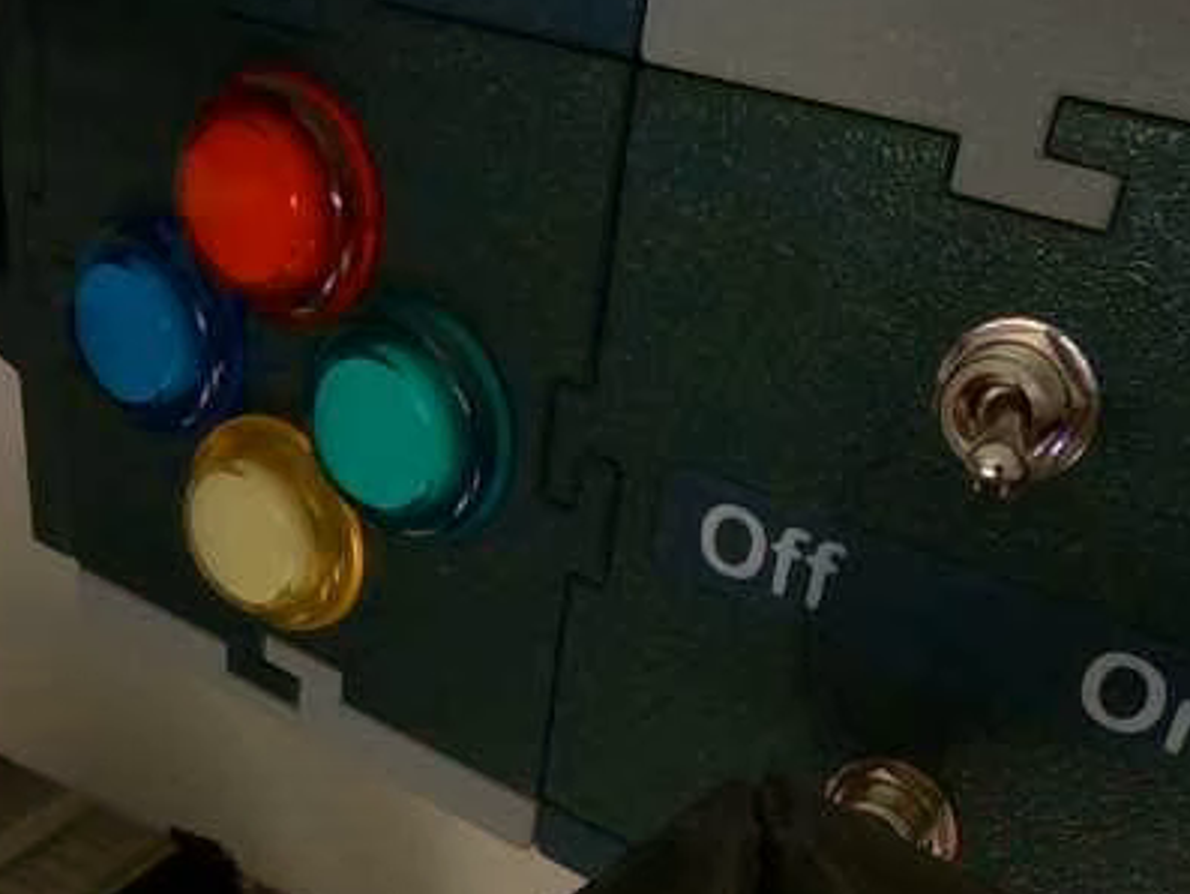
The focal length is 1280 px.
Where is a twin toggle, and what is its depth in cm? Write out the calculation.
Location: (1008, 412)
Edges: (985, 321), (1048, 477)
Span in the image = sqrt((1048 - 985)^2 + (477 - 321)^2) = 168 px
Physical span: about 1.7 cm
Depth = focal length * physical span / span in the image = 1280 * 1.7 / 168 = 13.0 cm
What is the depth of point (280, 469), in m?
0.188
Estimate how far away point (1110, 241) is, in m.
0.124
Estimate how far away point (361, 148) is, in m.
0.166
